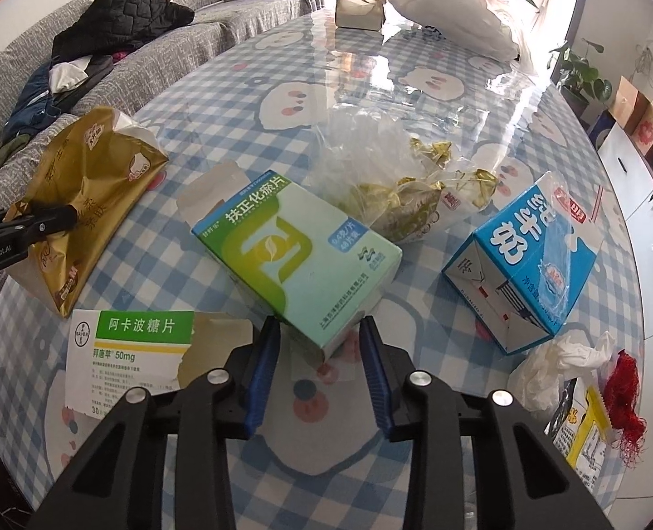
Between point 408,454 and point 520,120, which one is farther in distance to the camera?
point 520,120

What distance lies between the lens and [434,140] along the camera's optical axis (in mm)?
211

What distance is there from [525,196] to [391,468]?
0.161 metres

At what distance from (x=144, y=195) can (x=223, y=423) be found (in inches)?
7.69

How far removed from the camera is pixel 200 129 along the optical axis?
222mm

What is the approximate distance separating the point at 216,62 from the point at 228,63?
2.9 cm

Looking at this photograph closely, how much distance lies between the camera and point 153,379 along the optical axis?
99 mm

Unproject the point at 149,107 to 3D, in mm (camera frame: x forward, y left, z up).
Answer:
(258, 223, 197)

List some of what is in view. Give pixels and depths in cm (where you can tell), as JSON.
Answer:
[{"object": "tissue box", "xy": [358, 9]}, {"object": "blue milk carton", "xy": [524, 270], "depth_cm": 10.5}, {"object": "green medicine box", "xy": [297, 252], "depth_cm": 10.2}, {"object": "crumpled white tissue", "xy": [551, 369]}, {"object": "yellow packet", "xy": [587, 437]}, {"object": "white plastic bag", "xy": [451, 21]}]

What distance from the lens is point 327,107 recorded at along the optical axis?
0.233 m

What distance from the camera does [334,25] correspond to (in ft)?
1.332

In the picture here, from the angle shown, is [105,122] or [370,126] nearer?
[370,126]

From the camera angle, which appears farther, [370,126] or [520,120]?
[520,120]

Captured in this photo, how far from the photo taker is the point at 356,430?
11.4 cm

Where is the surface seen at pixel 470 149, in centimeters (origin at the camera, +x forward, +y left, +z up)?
(20.8, -12.7, 10.1)

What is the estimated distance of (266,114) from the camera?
22.9cm

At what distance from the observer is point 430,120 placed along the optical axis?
22.7 cm

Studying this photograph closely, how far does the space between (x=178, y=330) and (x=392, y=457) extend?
0.381 ft
